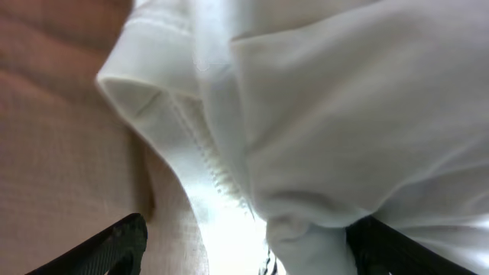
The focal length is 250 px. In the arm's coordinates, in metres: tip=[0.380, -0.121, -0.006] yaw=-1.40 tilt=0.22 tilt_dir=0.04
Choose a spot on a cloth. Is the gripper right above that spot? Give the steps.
Cloth: pixel (311, 99)
Where the gripper would land: (243, 221)
Error right in the picture: about 0.022 m
Error up in the picture: about 0.049 m
Picture right, in the arm's axes = (cos(yaw), sin(yaw)) = (cos(-1.40), sin(-1.40)) = (0.170, -0.985)
Picture up, in the arm's axes = (-sin(yaw), cos(yaw)) = (0.985, 0.170)
Move = error right * picture right + error up * picture up = 0.022 * (0.170, -0.985) + 0.049 * (0.985, 0.170) = (0.052, -0.013) m
New position = tip + move = (0.380, -0.121) + (0.052, -0.013) = (0.432, -0.134) m
Distance to move = sqrt(0.052^2 + (-0.013)^2) = 0.054 m
Lined up (within 0.02 m)? 0.054 >= 0.02, so no
